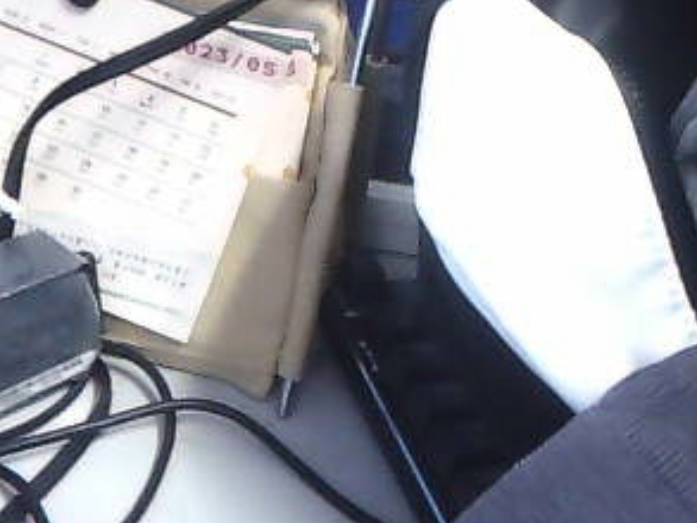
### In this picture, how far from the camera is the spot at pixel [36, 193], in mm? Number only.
394

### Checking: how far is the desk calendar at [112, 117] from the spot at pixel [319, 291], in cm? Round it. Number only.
10

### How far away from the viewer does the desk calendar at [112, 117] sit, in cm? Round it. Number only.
39

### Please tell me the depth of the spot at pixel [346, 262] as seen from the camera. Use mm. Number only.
414

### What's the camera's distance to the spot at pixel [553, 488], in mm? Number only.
255

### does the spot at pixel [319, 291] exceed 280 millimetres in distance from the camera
yes

